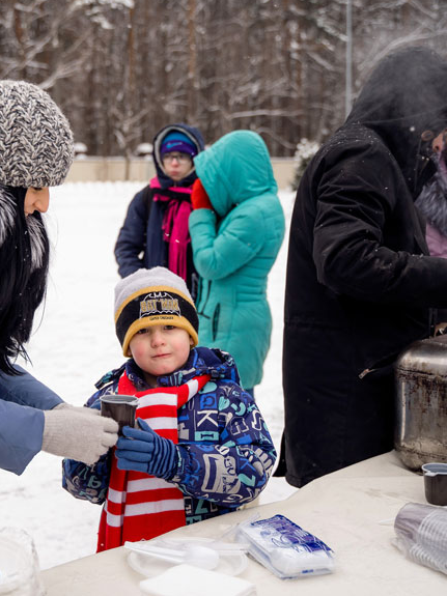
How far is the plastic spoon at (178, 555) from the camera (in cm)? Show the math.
Edge pixels: (125, 545), (219, 558)
True size parallel to the image plane ≈ 18.6 cm
Apparent size = √((219 − 125)² + (558 − 545)²) = 95 px
Focal length ≈ 730 px
Depth = focal length × true size / apparent size = 730 × 18.6 / 95 = 142.9 cm
